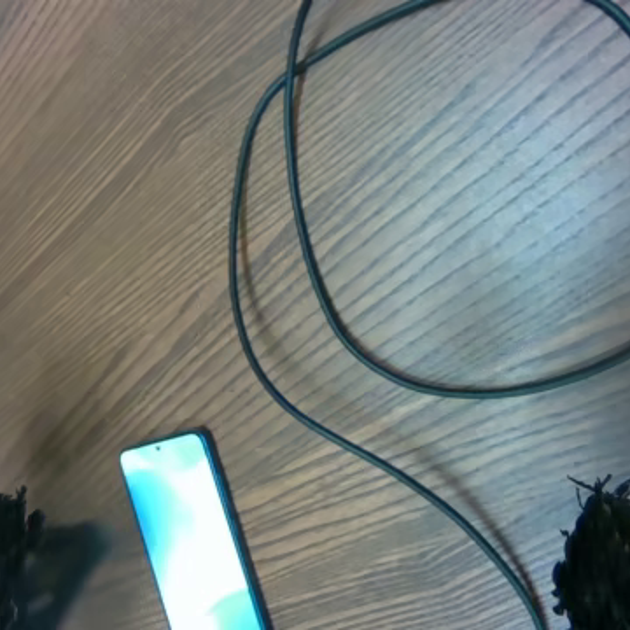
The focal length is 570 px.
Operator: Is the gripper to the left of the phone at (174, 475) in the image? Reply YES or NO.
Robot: NO.
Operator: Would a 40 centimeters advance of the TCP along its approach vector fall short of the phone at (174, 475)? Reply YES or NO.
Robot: NO.
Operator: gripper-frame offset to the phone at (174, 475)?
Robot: Left: 8.3 centimeters / down: 17.2 centimeters / forward: 21.2 centimeters.
